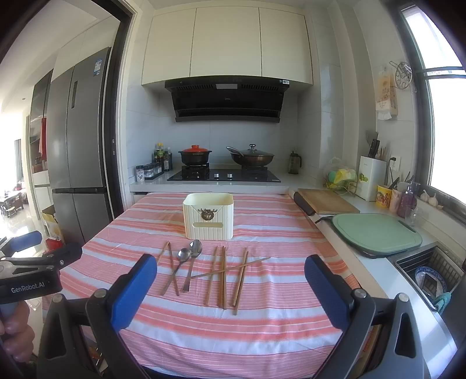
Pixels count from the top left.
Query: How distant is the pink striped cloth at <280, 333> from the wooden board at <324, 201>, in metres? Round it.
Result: Close to 0.63 metres.
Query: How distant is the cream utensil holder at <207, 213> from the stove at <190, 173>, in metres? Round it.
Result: Close to 0.79 metres.
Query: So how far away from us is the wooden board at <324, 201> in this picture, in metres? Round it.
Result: Estimated at 0.73 metres.
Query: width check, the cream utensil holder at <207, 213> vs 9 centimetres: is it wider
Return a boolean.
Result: True
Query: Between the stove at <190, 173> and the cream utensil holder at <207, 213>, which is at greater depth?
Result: The stove is deeper.
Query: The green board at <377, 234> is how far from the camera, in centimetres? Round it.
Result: Close to 44 centimetres.
